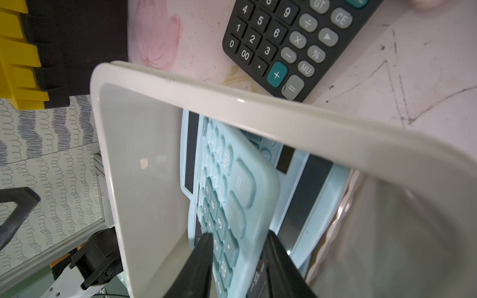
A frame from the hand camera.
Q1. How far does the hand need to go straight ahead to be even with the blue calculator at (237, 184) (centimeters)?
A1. 1.5cm.

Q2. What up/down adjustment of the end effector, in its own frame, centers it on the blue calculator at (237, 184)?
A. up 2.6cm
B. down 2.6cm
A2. A

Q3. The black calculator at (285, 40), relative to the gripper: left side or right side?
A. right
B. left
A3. A

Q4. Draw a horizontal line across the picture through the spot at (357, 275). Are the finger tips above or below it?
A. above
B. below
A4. A

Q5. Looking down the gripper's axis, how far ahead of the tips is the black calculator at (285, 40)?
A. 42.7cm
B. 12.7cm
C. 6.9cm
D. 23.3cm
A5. B

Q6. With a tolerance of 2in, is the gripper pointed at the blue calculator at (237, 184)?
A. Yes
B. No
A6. A

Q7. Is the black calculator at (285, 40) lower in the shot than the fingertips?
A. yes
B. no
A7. B

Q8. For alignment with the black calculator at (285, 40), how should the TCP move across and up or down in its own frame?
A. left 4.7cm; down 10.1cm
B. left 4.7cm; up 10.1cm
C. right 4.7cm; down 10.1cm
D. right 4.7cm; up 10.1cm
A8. D

